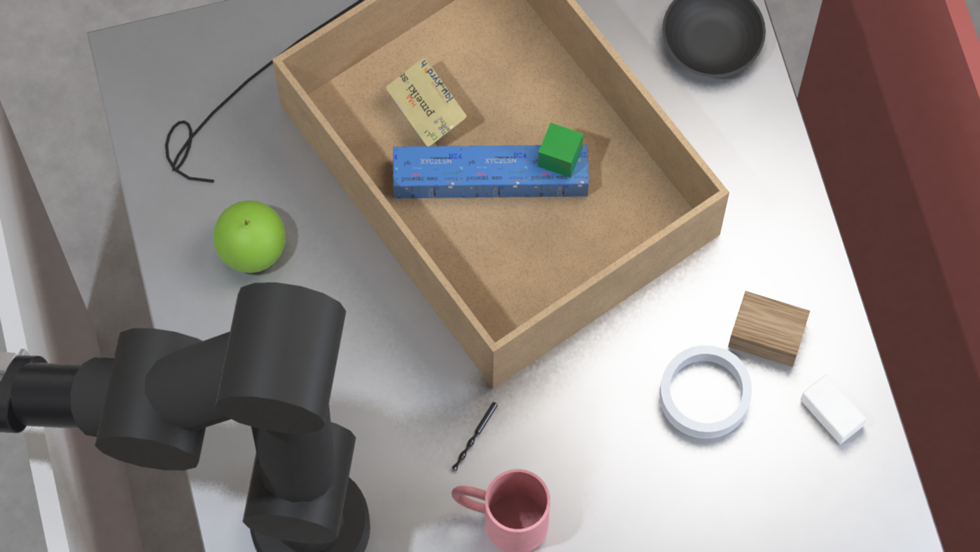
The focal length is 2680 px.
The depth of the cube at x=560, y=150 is 284 centimetres.
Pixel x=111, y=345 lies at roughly 383 centimetres from the camera.
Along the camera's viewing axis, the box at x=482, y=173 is 287 centimetres out.
